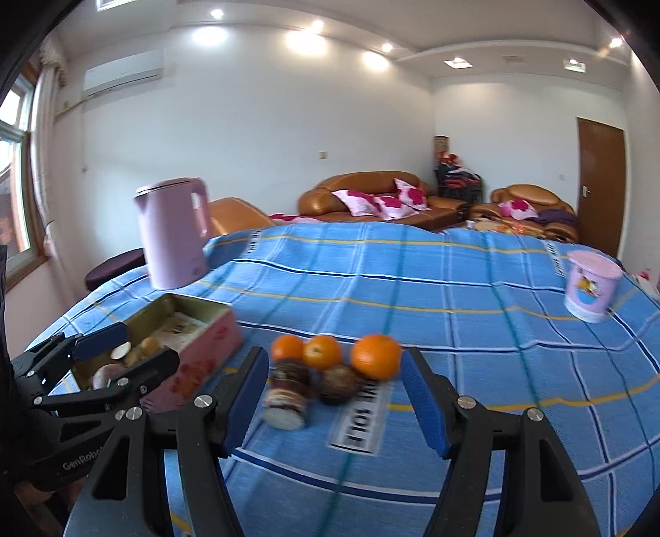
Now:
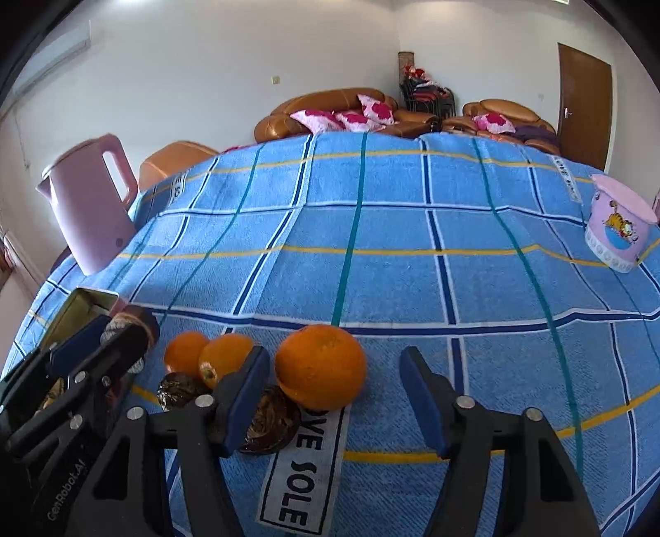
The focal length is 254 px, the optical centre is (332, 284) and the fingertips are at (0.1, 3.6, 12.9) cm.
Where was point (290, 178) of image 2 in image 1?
[349, 253]
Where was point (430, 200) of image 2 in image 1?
[448, 278]
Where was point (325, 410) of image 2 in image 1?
[379, 378]
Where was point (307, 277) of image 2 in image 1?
[363, 318]
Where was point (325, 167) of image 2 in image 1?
[375, 249]
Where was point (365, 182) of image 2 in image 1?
[404, 264]
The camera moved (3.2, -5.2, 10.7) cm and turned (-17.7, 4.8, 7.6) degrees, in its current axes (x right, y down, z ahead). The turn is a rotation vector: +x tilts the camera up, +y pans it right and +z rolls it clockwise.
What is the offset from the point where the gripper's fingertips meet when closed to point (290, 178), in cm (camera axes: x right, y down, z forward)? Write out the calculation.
In image 1: (349, 253)
Lens distortion: too large to triangulate
Depth ≈ 30.3 cm
Right of the camera ≈ -5.4 cm
Down from the camera ≈ -13.6 cm
Offset = (right, down, depth) - fingertips = (-5.4, -13.6, 30.3) - (0.1, 3.6, 12.9) = (-5.5, -17.2, 17.4) cm
Would the fingertips close on that exact spot? no
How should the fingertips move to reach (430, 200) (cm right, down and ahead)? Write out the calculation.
In image 1: (448, 278)
Lens distortion: too large to triangulate
Depth ≈ 25.6 cm
Right of the camera ≈ 10.9 cm
Down from the camera ≈ -9.4 cm
Offset = (right, down, depth) - fingertips = (10.9, -9.4, 25.6) - (0.1, 3.6, 12.9) = (10.8, -13.0, 12.7) cm
Would the fingertips close on that exact spot? no
